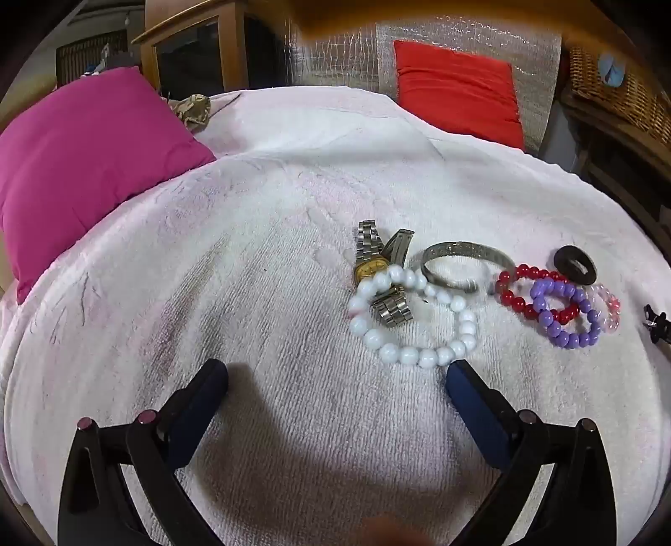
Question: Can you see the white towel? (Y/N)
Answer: Y

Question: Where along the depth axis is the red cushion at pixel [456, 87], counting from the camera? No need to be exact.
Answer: Approx. 53 cm

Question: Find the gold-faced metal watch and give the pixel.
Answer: [370, 268]

